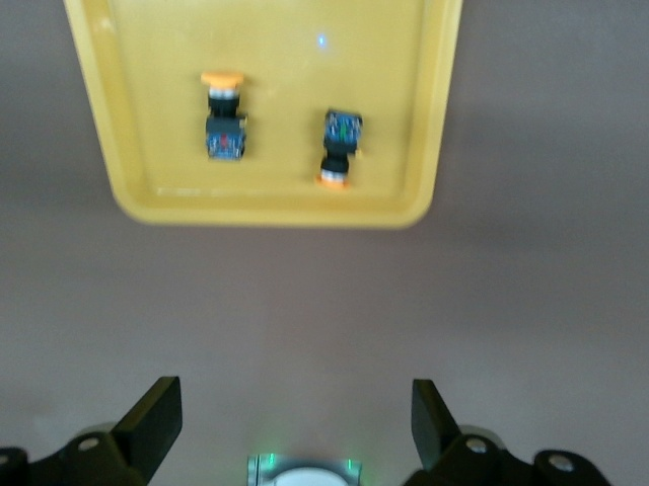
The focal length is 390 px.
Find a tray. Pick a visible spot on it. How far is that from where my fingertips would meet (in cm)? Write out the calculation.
Where the fingertips would meet: pixel (301, 387), depth ≈ 16.4 cm
Tray: pixel (427, 120), depth ≈ 38.4 cm
Ahead = object depth − fingertip depth = 38.4 − 16.4 = 22.0 cm
Right of the fingertips ≈ 10.9 cm
Down from the fingertips ≈ -18.1 cm
Distance = √(ahead² + right² + down²) = √(22.0² + 10.9² + (-18.1)²) = 30.5 cm
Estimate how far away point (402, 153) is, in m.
0.42
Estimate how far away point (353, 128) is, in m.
0.38
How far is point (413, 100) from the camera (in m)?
0.40
